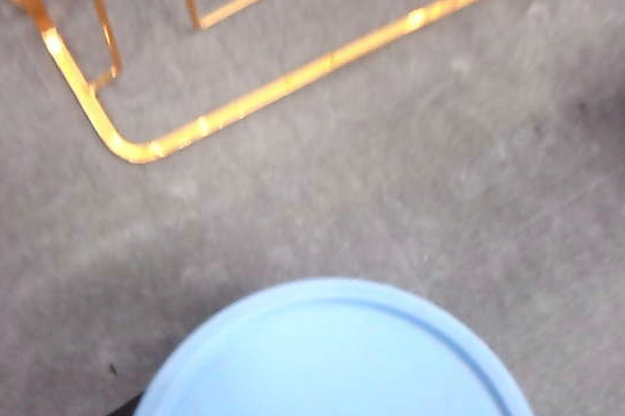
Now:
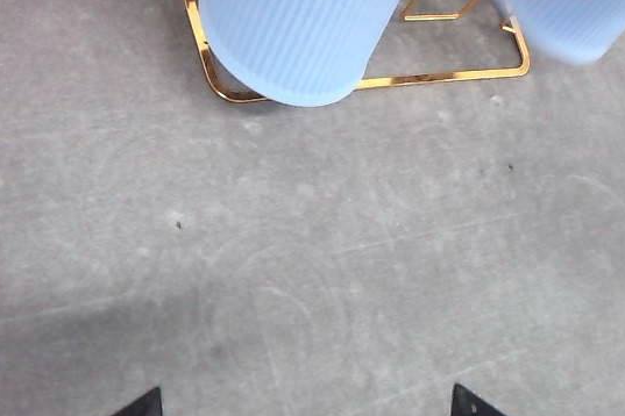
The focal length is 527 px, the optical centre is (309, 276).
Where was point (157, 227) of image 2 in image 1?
[84, 383]
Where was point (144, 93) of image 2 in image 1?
[23, 195]
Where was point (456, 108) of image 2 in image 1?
[478, 46]
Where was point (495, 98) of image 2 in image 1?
[534, 9]
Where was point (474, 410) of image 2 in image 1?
on the gripper
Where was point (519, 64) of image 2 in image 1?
out of view
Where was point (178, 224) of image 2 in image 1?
[112, 369]
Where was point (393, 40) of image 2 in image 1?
out of view
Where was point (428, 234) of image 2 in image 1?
[478, 255]
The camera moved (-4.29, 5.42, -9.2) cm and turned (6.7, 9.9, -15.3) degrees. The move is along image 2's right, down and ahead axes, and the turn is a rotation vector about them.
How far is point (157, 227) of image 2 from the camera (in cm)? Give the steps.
Same point in image 1: (84, 383)
Lens distortion: small
Corrected for the turn = (84, 383) rotated by (-6.7, -9.9, 15.3) degrees = (-73, 377)
Disparity in x = -73 - 157 = -230 px
Pixels from centre = -73 - 309 = -382 px
Depth = (focal length * move right - pixels from centre * move ahead) / disparity = (527 * (-4.29) - (-382) * (-9.2)) / (-230) = (-2260.83 - 3514.4) / (-230) = -5775.23 / (-230) = 25.1 cm
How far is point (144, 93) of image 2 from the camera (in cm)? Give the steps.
Same point in image 1: (23, 195)
Lens distortion: small
Corrected for the turn = (23, 195) rotated by (-6.7, -9.9, 15.3) degrees = (-72, 159)
Disparity in x = -72 - 144 = -216 px
Pixels from centre = -72 - 309 = -381 px
Depth = (focal length * move right - pixels from centre * move ahead) / disparity = (527 * (-4.29) - (-381) * (-9.2)) / (-216) = (-2260.83 - 3505.2) / (-216) = -5766.03 / (-216) = 26.7 cm
